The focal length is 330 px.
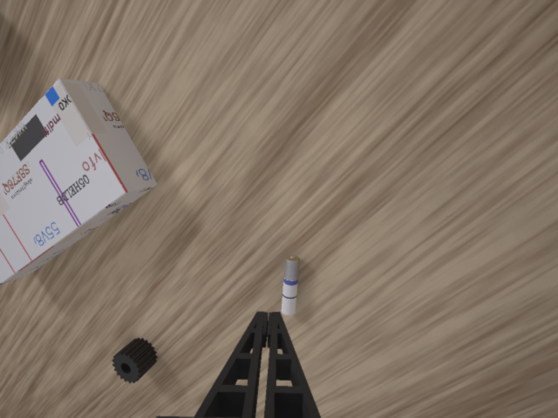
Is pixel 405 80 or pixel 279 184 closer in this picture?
pixel 405 80

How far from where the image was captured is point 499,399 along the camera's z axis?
0.701 feet

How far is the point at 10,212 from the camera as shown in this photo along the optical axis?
280 mm

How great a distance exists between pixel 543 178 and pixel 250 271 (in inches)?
7.63

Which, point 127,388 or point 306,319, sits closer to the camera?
point 306,319

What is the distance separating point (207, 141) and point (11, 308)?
33.3 cm

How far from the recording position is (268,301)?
0.26 meters

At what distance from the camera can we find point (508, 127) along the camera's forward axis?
0.578ft

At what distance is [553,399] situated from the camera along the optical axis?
203mm

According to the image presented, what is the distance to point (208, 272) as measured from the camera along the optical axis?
0.879 feet

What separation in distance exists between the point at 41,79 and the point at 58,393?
1.150ft

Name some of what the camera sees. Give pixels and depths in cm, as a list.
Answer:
- gear (134, 360): 29.2 cm
- box (64, 175): 24.8 cm
- battery (290, 285): 23.3 cm

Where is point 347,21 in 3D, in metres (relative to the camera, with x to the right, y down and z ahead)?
(0.040, -0.109, 0.190)

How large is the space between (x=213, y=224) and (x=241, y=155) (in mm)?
60

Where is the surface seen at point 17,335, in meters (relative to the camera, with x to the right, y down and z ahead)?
(-0.310, 0.150, 0.386)

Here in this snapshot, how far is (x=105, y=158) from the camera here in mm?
231

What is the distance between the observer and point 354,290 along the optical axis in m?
0.23

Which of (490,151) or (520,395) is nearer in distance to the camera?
(490,151)
